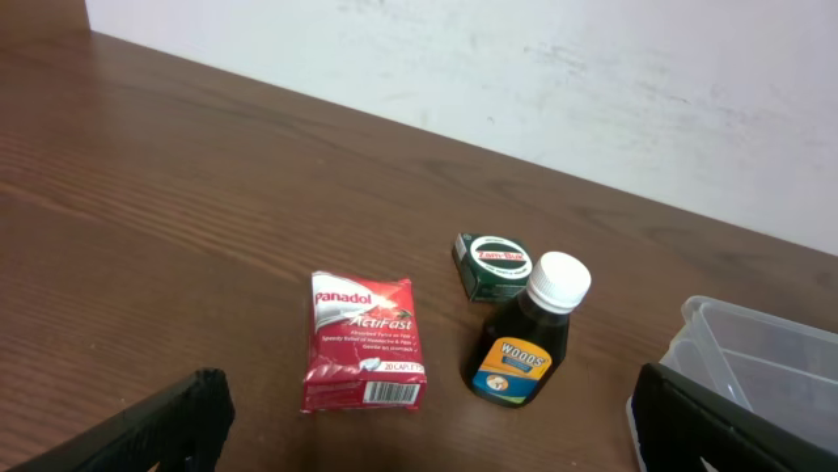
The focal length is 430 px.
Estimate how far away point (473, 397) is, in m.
0.282
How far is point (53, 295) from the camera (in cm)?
26.5
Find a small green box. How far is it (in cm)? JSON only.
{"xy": [492, 260], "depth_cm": 36.1}
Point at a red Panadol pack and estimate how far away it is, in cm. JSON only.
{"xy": [364, 374], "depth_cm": 23.8}
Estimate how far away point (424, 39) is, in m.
0.556
